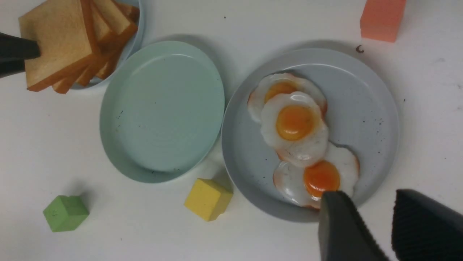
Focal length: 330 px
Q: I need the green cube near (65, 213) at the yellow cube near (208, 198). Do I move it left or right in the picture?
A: right
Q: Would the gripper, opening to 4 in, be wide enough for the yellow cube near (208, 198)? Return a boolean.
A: True
